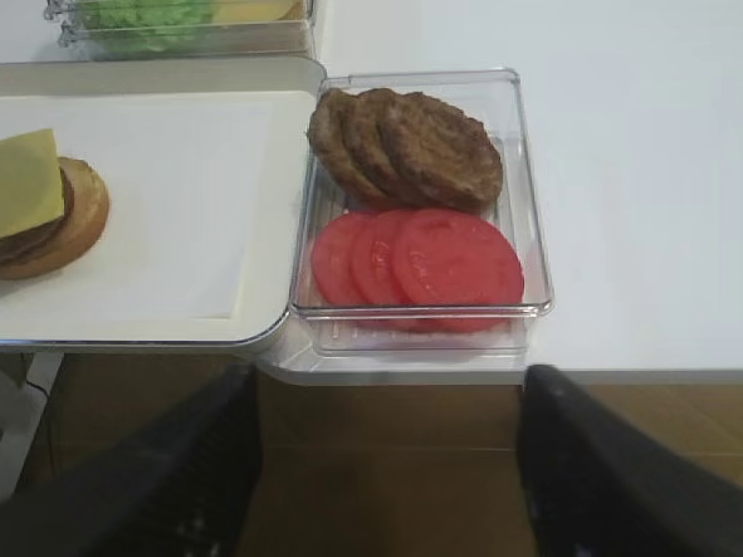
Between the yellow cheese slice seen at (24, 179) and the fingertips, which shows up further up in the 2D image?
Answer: The yellow cheese slice seen at (24, 179) is further up in the 2D image.
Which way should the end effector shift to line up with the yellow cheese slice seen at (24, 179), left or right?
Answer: Hmm, left.
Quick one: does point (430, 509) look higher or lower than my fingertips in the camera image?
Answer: In the camera image, point (430, 509) appears lower than the fingertips.
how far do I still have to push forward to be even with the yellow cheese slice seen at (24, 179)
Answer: Approximately 27.0 cm.
